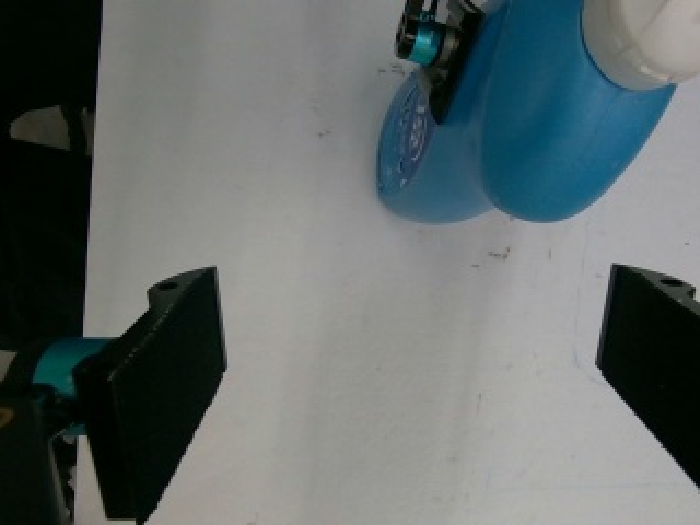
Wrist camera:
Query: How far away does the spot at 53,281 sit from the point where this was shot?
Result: Around 35.8 centimeters
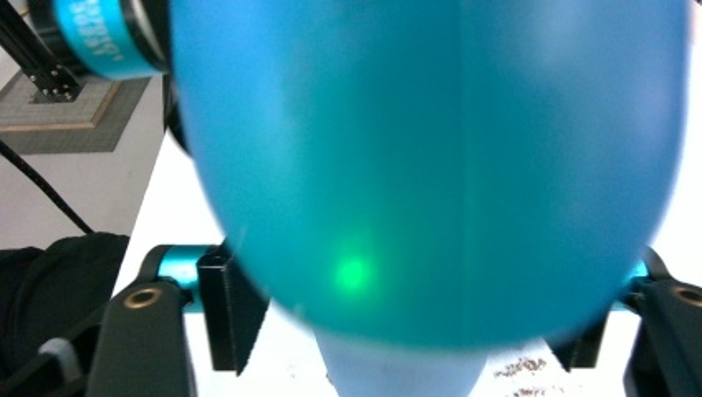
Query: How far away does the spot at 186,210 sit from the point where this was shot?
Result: Around 26.2 centimeters
